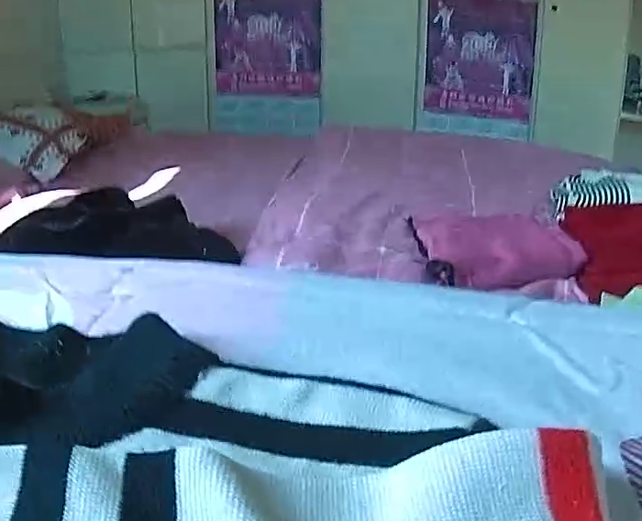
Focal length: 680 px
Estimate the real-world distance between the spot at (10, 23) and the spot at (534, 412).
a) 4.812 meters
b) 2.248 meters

b

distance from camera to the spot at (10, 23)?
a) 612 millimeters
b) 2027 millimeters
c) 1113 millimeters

b

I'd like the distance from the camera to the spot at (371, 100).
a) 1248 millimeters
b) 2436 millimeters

b

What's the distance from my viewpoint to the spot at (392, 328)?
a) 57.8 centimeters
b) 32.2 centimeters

b

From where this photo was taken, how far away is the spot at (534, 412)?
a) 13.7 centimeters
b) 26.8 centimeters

b

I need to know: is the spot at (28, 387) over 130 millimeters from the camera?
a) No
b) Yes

b

